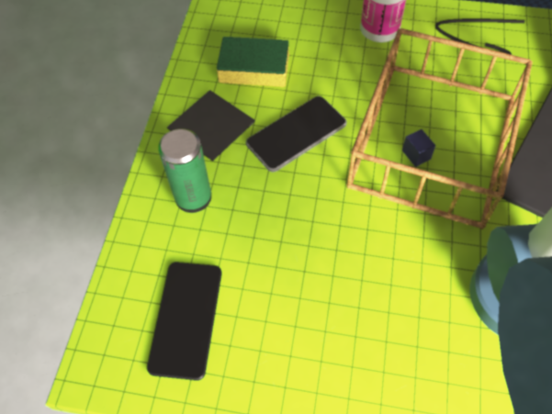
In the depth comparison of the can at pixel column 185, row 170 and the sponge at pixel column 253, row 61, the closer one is the can.
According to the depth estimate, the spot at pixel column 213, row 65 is 99.4 cm from the camera.
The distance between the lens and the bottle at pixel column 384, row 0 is 93.4 cm.
